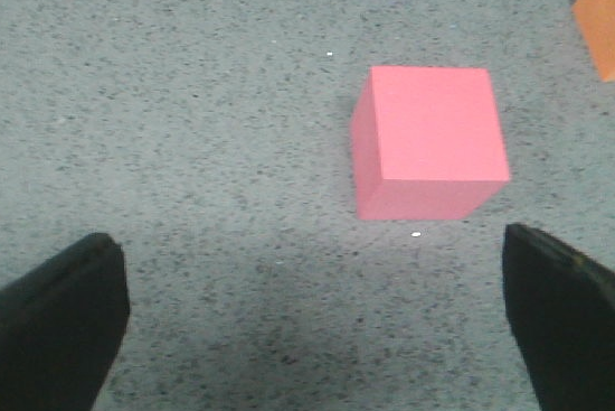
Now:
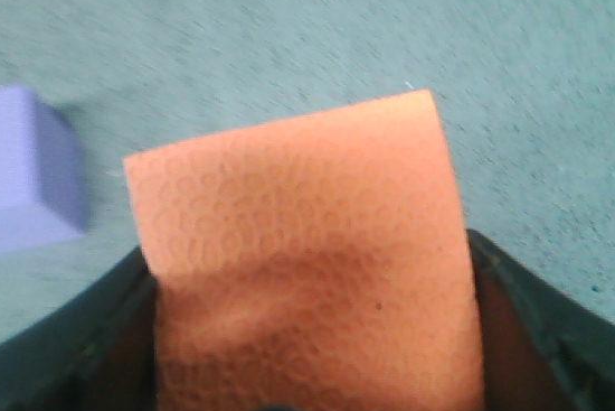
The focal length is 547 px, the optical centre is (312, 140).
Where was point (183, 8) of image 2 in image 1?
out of view
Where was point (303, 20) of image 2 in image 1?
out of view
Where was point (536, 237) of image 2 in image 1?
out of view
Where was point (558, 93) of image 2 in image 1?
out of view
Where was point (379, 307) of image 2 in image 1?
out of view
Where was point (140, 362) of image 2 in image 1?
on the gripper
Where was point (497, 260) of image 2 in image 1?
on the gripper
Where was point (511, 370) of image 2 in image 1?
on the gripper
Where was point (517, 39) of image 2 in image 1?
out of view
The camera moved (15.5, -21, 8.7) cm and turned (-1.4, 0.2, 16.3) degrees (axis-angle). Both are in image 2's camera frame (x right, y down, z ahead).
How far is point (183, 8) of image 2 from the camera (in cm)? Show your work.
Same point in image 1: out of view, so can't triangulate
Depth by eye: about 36.5 cm
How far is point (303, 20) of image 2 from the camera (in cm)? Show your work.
Same point in image 1: out of view, so can't triangulate
Depth by eye: about 36.2 cm
